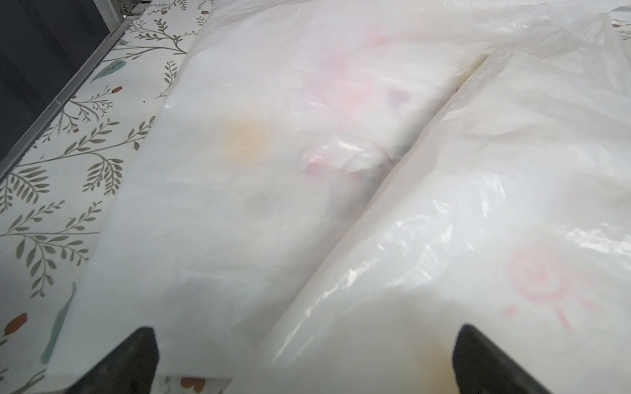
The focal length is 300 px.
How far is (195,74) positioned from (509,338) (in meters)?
0.23

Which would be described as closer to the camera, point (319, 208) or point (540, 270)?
point (540, 270)

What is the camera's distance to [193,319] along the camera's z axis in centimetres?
14.2

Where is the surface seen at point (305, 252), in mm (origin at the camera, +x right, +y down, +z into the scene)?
(-6, 26, 157)

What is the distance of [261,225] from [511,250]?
117mm

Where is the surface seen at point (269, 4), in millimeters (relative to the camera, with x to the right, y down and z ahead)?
(-40, -155, 245)

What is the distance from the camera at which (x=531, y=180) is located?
14.0 centimetres

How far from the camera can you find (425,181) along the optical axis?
14.2 cm

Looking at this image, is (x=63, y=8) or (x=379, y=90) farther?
(x=63, y=8)

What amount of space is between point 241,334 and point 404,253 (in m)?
0.08

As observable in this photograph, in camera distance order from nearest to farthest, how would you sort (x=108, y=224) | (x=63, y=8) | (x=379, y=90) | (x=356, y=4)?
(x=108, y=224) → (x=379, y=90) → (x=356, y=4) → (x=63, y=8)

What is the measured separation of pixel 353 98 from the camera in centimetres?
20.6

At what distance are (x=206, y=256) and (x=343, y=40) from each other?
6.79 inches

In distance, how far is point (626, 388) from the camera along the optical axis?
0.13 meters

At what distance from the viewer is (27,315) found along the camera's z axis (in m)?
0.15

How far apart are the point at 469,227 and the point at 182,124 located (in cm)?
17.9

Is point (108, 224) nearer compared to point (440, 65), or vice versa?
point (108, 224)

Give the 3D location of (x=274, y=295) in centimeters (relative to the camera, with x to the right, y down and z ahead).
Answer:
(-2.0, 4.3, 14.7)

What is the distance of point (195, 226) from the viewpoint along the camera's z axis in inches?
6.52

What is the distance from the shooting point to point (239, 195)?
0.569 feet

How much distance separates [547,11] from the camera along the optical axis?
0.25m

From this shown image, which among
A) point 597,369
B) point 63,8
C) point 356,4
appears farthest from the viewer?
point 63,8

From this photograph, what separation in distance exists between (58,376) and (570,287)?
8.68 inches
